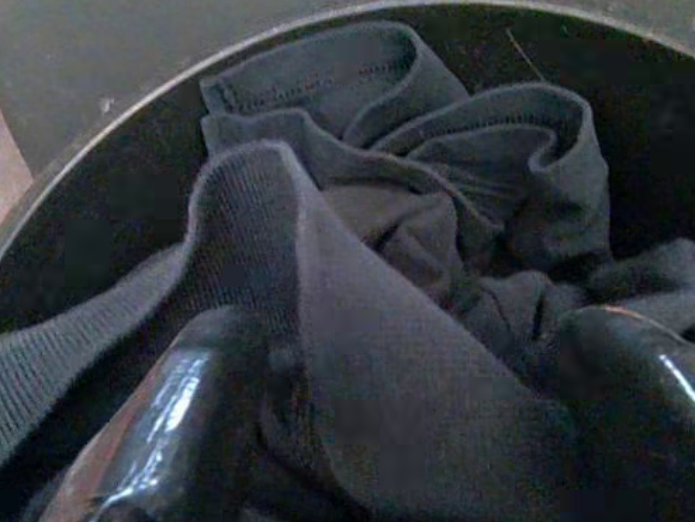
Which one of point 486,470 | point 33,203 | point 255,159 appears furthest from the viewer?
point 33,203

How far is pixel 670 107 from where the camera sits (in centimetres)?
20.4

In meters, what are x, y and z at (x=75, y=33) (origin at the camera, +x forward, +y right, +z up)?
(0.317, -0.150, 0.125)

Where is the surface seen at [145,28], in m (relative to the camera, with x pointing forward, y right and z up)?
(0.310, -0.108, 0.124)

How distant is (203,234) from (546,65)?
16.6 cm

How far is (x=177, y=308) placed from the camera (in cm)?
11.8

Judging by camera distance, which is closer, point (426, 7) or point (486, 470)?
point (486, 470)

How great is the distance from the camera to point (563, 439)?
93 millimetres

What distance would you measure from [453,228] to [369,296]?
4.50 inches

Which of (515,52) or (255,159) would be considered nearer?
(255,159)

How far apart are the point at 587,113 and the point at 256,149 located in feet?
0.446

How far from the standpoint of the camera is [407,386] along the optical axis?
9.5cm

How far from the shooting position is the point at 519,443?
0.308 ft

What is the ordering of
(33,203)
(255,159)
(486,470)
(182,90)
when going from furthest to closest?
(182,90)
(33,203)
(255,159)
(486,470)

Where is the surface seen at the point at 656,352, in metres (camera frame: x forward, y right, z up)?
(0.076, 0.041, -0.012)

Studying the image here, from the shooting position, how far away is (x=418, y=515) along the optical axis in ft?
0.310

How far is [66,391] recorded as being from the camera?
4.12 inches

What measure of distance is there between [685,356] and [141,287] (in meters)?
0.095

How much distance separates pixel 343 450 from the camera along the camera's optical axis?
0.311 feet

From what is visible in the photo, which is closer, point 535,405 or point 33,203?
point 535,405

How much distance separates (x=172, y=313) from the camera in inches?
4.61

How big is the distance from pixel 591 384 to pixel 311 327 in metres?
0.045

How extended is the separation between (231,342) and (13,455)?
5.3cm
